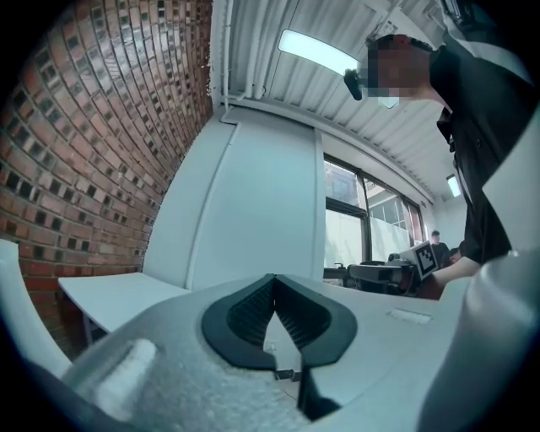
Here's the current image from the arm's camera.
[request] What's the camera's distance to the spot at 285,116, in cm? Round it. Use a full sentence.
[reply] From where the picture was taken, the spot at 285,116 is about 145 cm away.
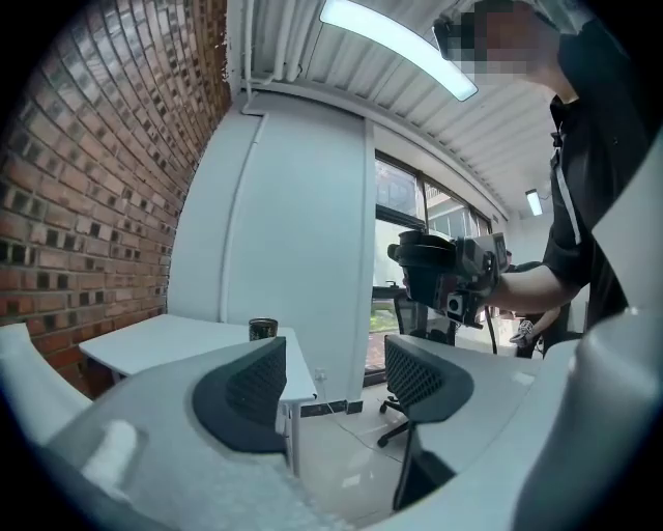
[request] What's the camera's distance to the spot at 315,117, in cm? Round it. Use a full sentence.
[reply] From where the picture was taken, the spot at 315,117 is about 112 cm away.
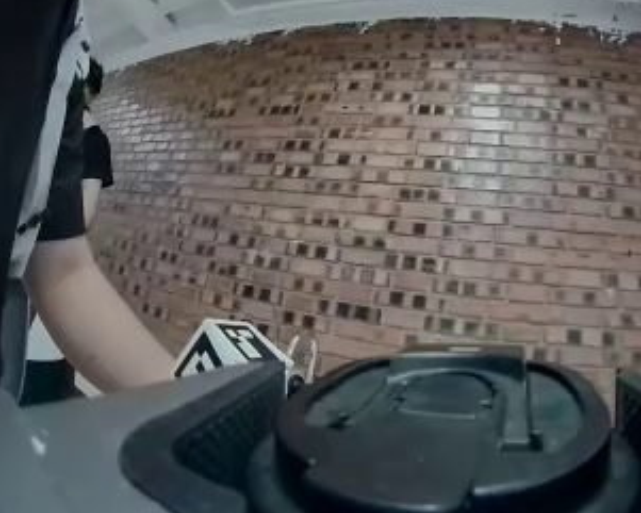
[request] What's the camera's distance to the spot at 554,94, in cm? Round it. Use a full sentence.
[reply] From where the picture was taken, the spot at 554,94 is about 88 cm away.
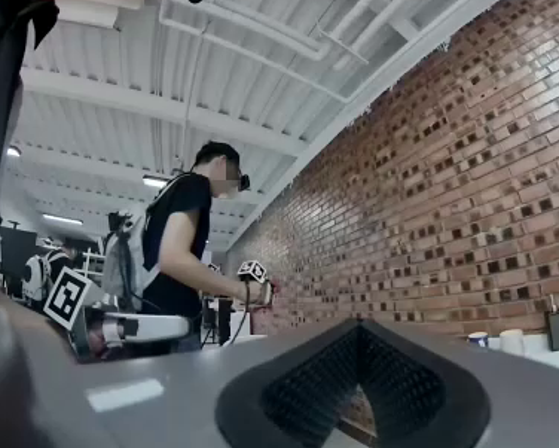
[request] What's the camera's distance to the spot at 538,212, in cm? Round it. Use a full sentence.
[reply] From where the picture was taken, the spot at 538,212 is about 44 cm away.
